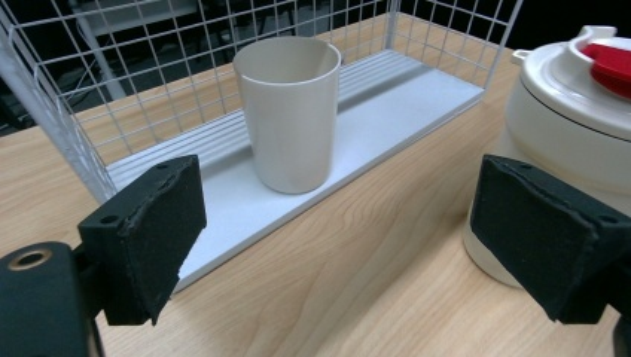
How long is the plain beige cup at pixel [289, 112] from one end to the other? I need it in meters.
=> 0.117 meters.
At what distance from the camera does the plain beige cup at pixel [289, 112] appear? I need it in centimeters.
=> 20.7 centimeters.
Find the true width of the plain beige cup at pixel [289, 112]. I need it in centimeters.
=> 6.7 centimeters.
